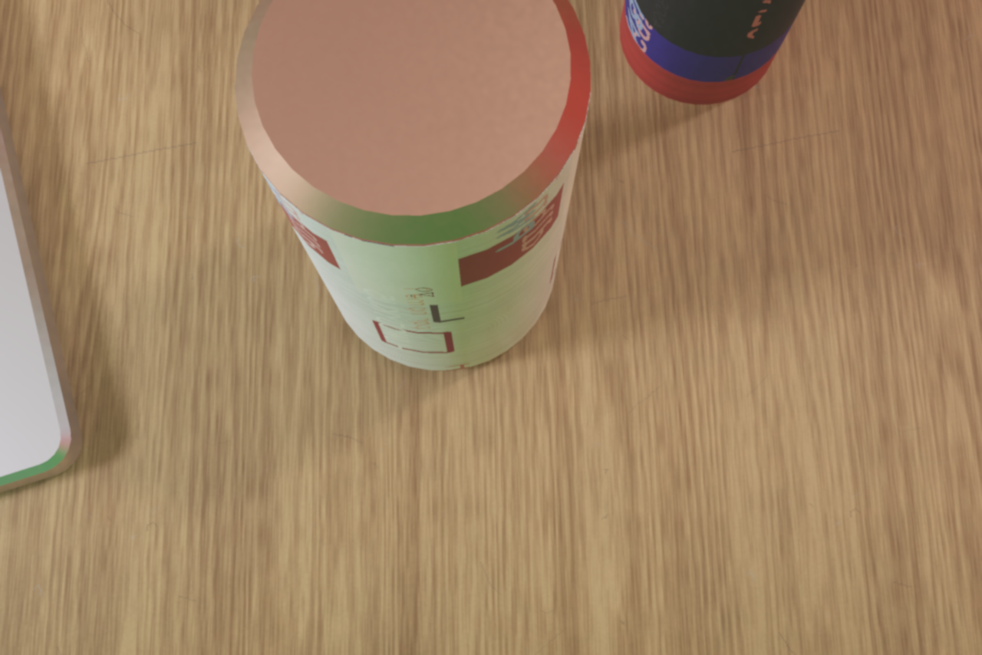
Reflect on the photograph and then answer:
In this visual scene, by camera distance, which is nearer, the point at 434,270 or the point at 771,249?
the point at 434,270

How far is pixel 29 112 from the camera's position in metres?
0.319

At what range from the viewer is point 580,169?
0.315 m

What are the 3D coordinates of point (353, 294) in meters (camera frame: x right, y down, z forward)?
(-0.031, -0.007, 0.233)

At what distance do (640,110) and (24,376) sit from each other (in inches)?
7.67

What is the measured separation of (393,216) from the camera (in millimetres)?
182

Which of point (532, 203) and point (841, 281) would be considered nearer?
point (532, 203)

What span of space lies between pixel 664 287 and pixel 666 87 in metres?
0.061

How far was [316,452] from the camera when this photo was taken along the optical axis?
29.4 centimetres

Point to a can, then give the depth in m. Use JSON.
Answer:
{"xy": [422, 159], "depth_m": 0.185}

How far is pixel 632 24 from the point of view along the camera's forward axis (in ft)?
1.000

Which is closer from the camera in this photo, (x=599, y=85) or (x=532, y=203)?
(x=532, y=203)

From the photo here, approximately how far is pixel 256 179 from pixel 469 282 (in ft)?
0.411

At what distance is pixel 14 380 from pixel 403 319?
0.122m

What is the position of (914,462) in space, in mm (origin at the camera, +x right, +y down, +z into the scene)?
(119, 38, 293)

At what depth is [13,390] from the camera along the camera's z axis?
287 millimetres

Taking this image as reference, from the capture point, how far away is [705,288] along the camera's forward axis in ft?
1.002

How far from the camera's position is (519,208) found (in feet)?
0.612
